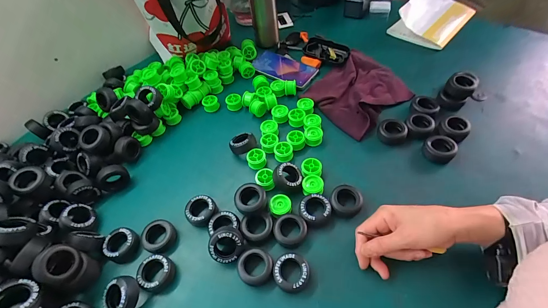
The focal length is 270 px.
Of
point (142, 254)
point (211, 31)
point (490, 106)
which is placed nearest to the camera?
point (142, 254)

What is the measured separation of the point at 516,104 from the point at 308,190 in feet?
1.471

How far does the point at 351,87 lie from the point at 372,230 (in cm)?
31.7

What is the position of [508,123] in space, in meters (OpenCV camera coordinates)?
(0.423, -0.054, 0.492)

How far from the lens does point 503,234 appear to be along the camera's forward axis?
322 millimetres

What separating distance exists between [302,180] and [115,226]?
0.324 metres

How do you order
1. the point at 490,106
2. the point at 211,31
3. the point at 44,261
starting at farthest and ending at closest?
1. the point at 211,31
2. the point at 490,106
3. the point at 44,261

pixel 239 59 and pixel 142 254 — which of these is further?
pixel 239 59

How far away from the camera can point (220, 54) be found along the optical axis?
622 mm

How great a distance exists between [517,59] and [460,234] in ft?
1.702

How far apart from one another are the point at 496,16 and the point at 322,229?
1.174m

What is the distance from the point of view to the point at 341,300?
1.181ft

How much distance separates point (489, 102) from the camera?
528 mm

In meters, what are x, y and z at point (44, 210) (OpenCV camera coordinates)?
(-0.365, 0.090, 0.433)

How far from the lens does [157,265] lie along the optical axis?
1.314 ft

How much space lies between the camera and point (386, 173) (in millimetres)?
465

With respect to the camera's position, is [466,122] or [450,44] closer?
[466,122]

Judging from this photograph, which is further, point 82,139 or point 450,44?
point 450,44

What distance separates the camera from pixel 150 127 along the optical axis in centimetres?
53.7

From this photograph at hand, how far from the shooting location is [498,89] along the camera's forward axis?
54.6 centimetres

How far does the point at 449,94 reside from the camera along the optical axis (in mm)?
518

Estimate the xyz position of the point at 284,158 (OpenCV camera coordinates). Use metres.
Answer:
(0.019, 0.008, 0.488)

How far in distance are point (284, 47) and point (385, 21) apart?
0.927 ft
